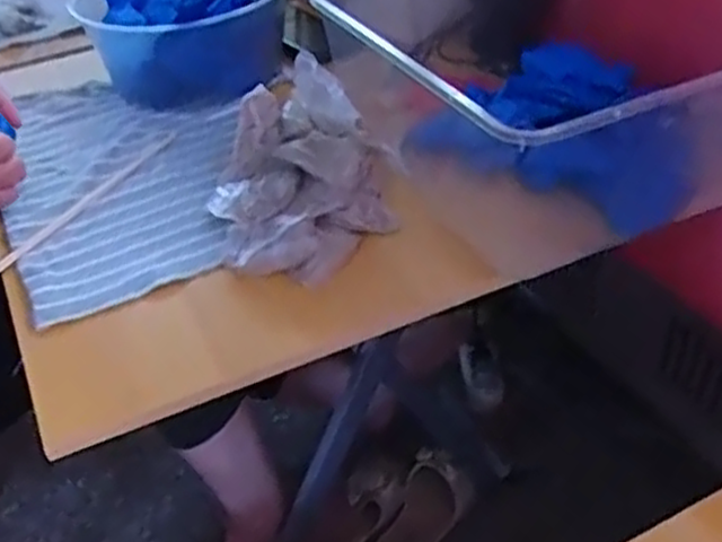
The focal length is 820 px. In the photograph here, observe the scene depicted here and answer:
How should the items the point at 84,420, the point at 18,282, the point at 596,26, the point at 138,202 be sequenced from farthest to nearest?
the point at 596,26 > the point at 138,202 > the point at 18,282 > the point at 84,420

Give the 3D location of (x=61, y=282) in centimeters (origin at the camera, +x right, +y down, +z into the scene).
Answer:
(-23.8, 0.9, 64.2)

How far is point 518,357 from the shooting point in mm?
1265

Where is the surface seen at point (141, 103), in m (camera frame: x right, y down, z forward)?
(-0.239, -0.183, 0.884)

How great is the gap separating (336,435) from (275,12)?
48.5 cm

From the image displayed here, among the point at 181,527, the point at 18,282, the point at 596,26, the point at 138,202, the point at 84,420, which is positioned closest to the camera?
the point at 84,420

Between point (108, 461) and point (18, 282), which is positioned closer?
point (18, 282)

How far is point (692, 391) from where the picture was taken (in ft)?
3.643

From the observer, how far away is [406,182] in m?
0.706

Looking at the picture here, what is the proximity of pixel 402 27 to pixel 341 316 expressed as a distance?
0.567 metres

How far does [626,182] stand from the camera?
2.389 feet

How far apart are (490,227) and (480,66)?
1.107 feet

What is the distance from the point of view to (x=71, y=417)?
0.523 meters

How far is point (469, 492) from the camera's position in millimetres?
1084

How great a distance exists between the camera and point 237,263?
629mm

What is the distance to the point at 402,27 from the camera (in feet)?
3.428

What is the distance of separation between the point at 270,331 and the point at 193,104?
42.6 cm

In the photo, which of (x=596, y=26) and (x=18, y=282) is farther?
(x=596, y=26)

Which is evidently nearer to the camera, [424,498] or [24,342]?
[24,342]

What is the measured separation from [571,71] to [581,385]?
0.558m

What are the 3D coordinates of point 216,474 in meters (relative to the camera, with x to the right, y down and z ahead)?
(-0.157, 0.221, 0.883)

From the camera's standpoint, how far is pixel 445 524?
42.16 inches

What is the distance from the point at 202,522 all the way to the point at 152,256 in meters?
0.527
